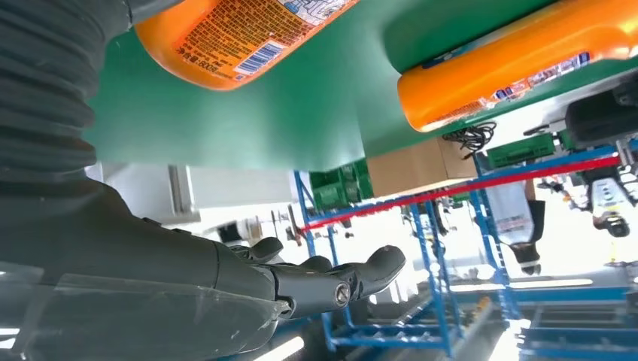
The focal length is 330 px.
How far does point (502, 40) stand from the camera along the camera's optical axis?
0.324 metres

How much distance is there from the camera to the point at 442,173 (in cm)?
75.8

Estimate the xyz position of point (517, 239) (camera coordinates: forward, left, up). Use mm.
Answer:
(2635, -1639, -449)

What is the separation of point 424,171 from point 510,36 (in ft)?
1.574

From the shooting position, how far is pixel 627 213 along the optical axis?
346.5cm

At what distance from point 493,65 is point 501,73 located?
0.011m

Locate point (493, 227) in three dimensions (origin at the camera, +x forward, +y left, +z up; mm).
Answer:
(2735, -1493, -363)

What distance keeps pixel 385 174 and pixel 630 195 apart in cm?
399.1

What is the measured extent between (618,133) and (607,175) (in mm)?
3618

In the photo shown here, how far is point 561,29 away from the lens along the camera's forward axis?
0.294 m

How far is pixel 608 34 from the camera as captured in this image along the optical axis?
27.6 cm

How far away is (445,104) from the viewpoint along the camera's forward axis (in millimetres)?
360

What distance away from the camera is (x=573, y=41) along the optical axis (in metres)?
0.289

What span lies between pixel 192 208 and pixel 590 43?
1.189 metres

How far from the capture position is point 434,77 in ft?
1.177

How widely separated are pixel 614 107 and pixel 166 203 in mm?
1361

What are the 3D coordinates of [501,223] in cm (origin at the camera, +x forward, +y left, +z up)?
(268.8, -153.2, -32.6)

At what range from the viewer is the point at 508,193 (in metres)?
2.618
